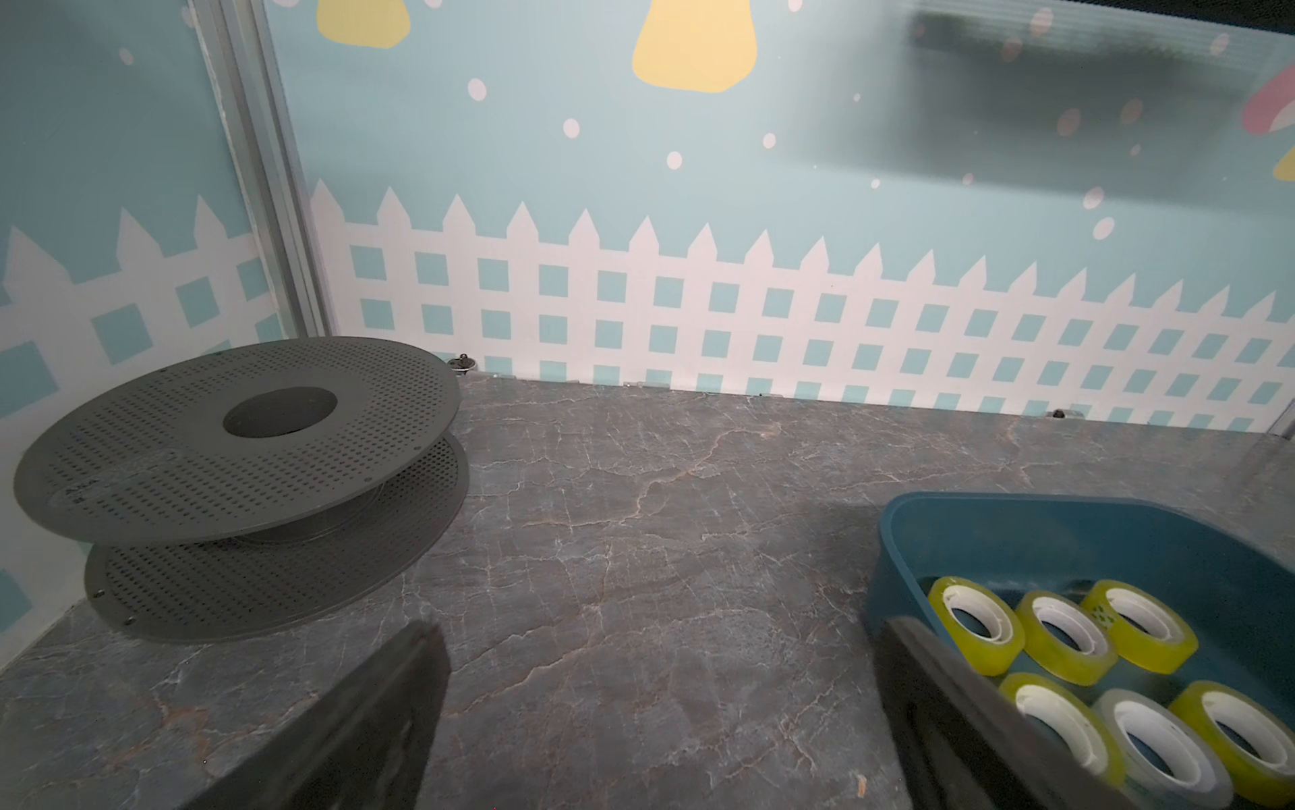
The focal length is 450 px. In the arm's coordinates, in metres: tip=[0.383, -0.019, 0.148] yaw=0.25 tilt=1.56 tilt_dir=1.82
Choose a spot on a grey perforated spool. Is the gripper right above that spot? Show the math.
Grey perforated spool: at (237, 450)
Where the gripper would land: below the picture
Offset right in the picture ≈ -0.216 m
Offset up in the picture ≈ 0.140 m
Picture right, in the arm's axes = (cos(yaw), sin(yaw)) = (cos(0.25), sin(0.25)) = (0.969, 0.247)
Picture up, in the arm's axes = (-sin(yaw), cos(yaw)) = (-0.247, 0.969)
Move = offset right × picture right + offset up × picture up = -0.216 × (0.969, 0.247) + 0.140 × (-0.247, 0.969) = (-0.244, 0.082) m
New position = tip + move = (0.383, -0.019) + (-0.244, 0.082) = (0.139, 0.063) m
Distance to move = √((-0.244)² + 0.082²) = 0.257 m
Lined up (within 0.02 m)? 0.257 ≥ 0.02, so no
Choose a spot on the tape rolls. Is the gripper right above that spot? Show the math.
Tape rolls: at (1063, 636)
Where the gripper would land: below the picture
Offset right in the picture ≈ 0.271 m
Offset up in the picture ≈ 0.124 m
Picture right, in the arm's axes = (cos(yaw), sin(yaw)) = (cos(0.25), sin(0.25)) = (0.969, 0.247)
Picture up, in the arm's axes = (-sin(yaw), cos(yaw)) = (-0.247, 0.969)
Move = offset right × picture right + offset up × picture up = 0.271 × (0.969, 0.247) + 0.124 × (-0.247, 0.969) = (0.232, 0.187) m
New position = tip + move = (0.383, -0.019) + (0.232, 0.187) = (0.615, 0.168) m
Distance to move = √(0.232² + 0.187²) = 0.298 m
Lined up (within 0.02 m)? 0.298 ≥ 0.02, so no
